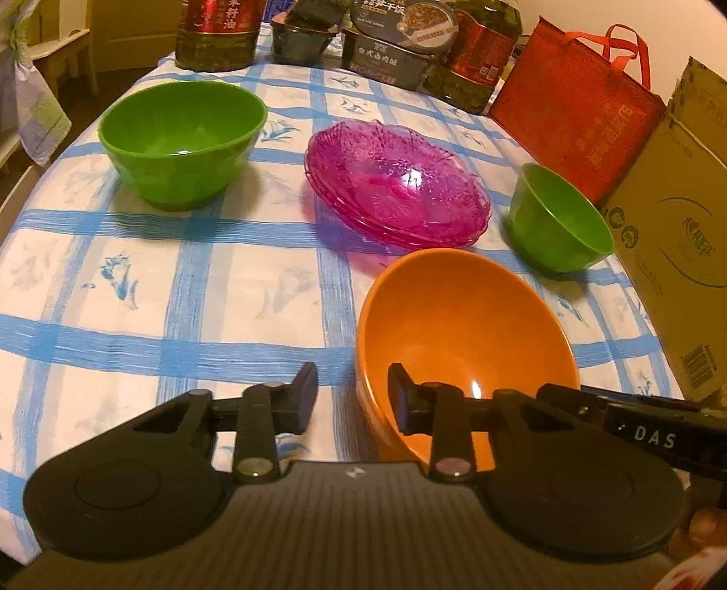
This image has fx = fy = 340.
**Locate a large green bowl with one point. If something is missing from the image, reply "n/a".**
(182, 136)

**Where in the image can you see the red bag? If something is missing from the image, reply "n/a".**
(573, 118)

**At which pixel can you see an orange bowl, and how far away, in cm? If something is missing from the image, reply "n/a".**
(464, 327), 22.6 cm

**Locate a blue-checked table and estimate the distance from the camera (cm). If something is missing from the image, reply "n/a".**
(136, 291), 21.1 cm

